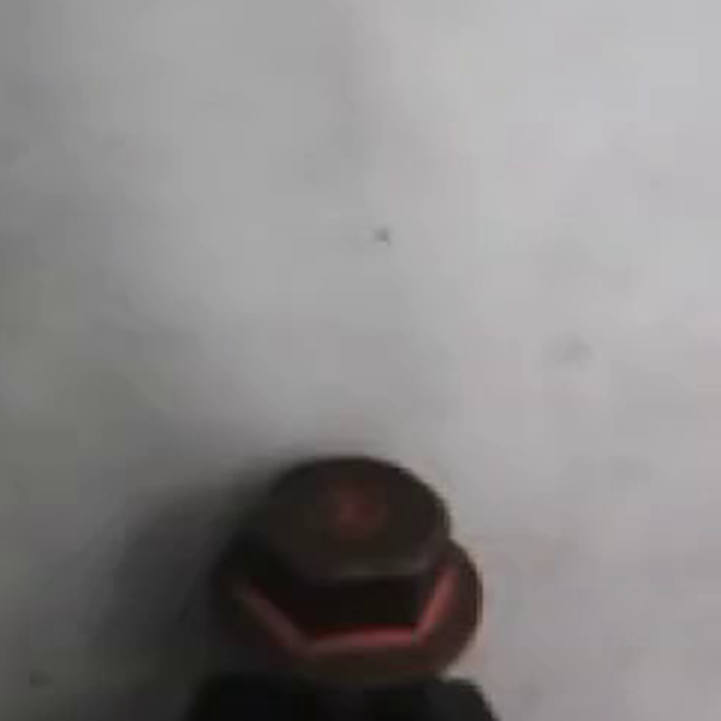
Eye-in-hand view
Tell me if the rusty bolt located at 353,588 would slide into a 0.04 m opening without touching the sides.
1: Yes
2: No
1
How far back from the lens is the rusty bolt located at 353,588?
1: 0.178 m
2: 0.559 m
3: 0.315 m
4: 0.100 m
4
